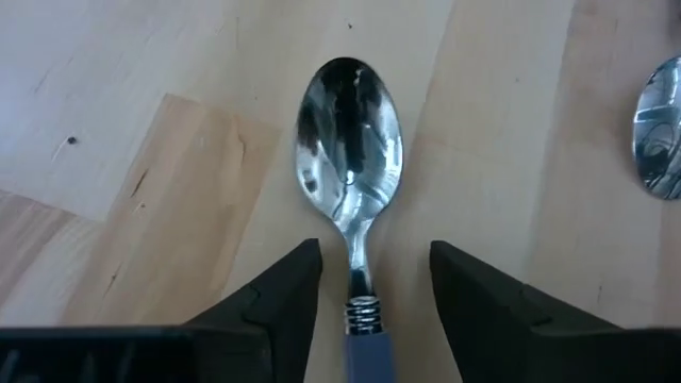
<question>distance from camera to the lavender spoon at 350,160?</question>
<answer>It's 10.2 cm away.</answer>
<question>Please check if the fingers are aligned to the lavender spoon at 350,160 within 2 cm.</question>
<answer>Nope</answer>
